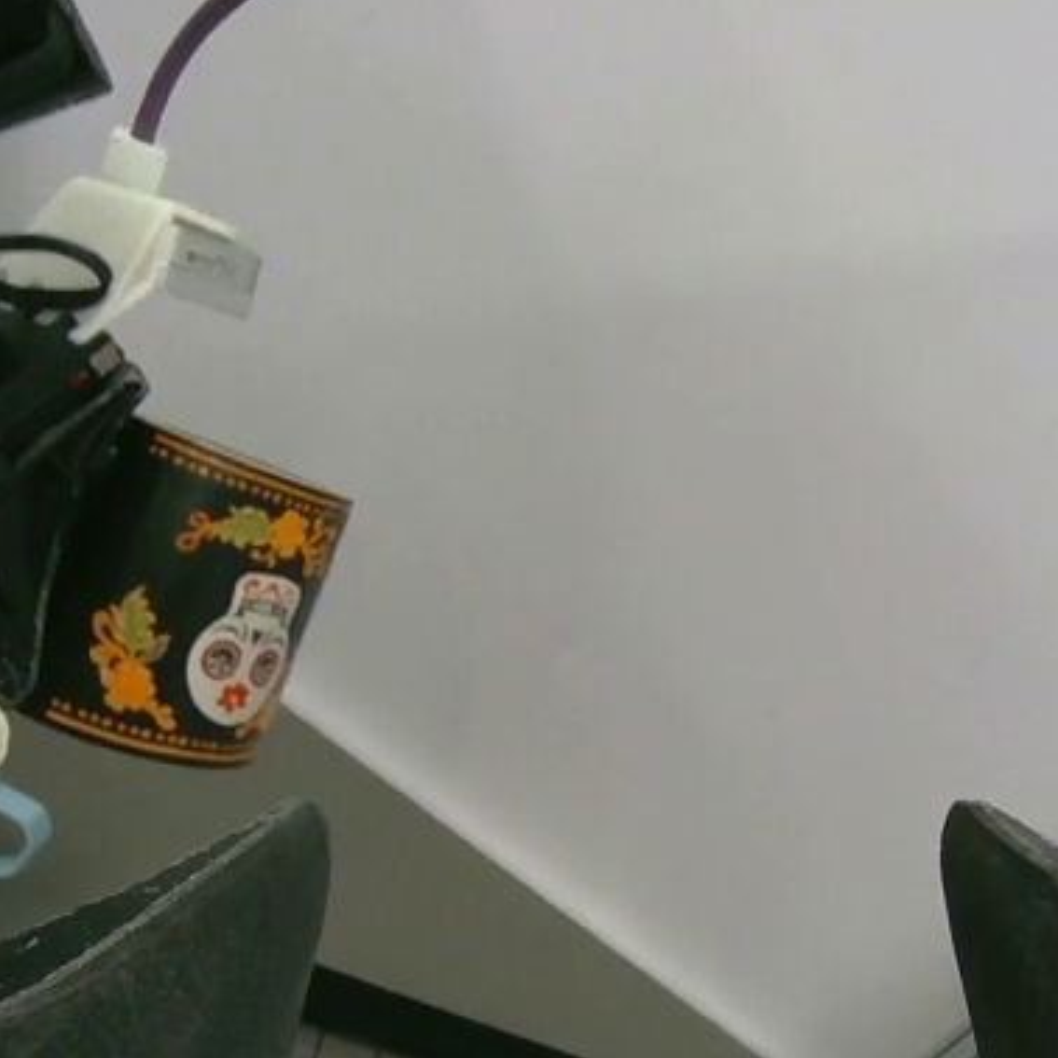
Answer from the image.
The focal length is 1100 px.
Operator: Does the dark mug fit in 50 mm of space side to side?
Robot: No
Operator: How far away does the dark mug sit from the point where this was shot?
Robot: 373 mm
